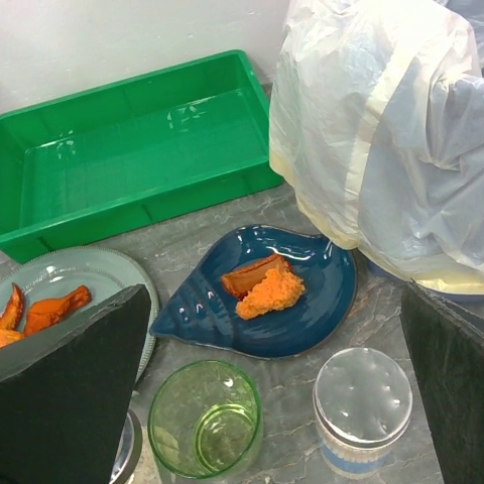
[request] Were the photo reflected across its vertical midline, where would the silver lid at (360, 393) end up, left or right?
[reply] left
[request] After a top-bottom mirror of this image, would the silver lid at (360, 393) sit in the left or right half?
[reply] right
